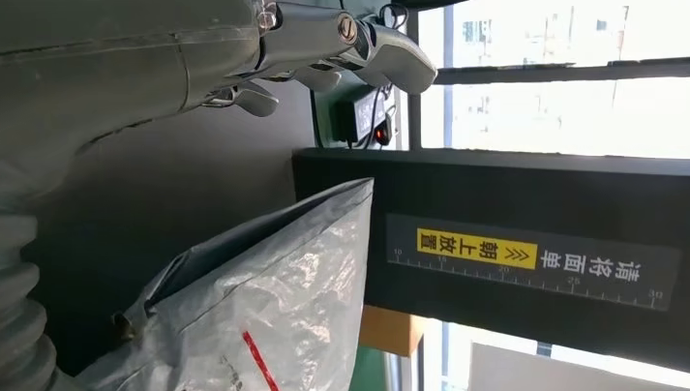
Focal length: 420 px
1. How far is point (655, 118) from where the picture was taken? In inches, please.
96.5 in
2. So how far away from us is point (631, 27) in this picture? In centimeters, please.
241.7 cm
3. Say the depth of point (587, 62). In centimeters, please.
252.2 cm
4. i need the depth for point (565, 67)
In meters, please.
2.552 m
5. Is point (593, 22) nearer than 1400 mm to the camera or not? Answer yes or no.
no
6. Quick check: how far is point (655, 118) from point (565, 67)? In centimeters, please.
56.3 cm
